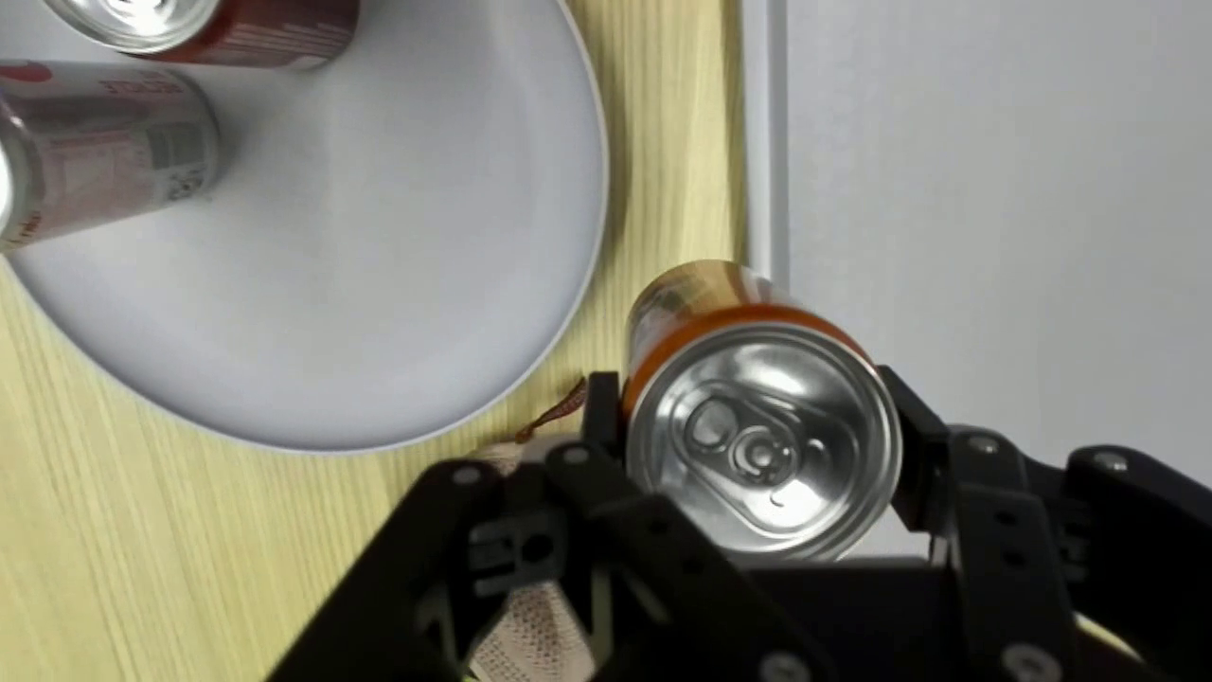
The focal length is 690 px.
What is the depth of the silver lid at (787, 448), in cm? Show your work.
Actual size ≈ 5.3 cm
Edges: (670, 359), (877, 518)
Apparent size = sqrt((877 - 670)^2 + (518 - 359)^2) = 261 px
Depth = focal length * actual size / apparent size = 690 * 5.3 / 261 = 14.0 cm
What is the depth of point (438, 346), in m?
0.325
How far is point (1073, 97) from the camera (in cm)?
28.9
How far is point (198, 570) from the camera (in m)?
0.377
